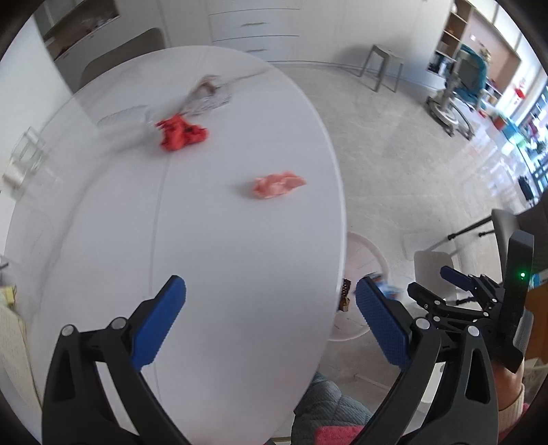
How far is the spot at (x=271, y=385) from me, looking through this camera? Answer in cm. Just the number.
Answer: 17.7
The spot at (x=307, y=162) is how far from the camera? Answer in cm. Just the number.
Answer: 27.5
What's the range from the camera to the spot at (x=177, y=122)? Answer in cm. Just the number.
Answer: 25.6
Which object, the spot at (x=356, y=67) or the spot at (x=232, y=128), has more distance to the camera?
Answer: spot at (x=356, y=67)
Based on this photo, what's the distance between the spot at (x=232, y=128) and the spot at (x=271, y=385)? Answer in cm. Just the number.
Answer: 35.1
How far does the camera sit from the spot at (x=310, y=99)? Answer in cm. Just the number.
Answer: 141.1
